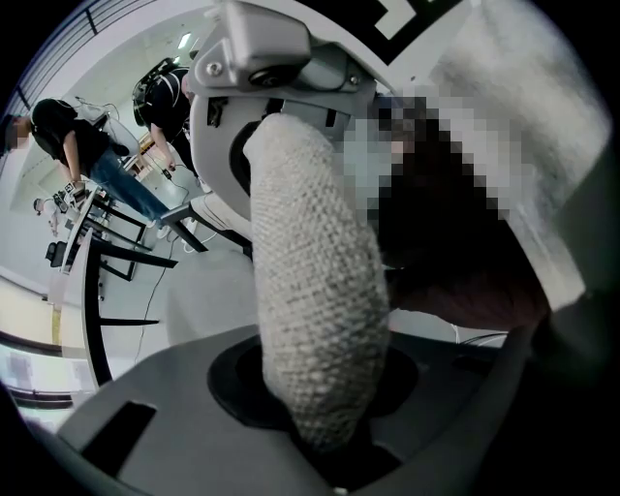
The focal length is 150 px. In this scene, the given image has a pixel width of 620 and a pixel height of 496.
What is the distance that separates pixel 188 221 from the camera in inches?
43.29
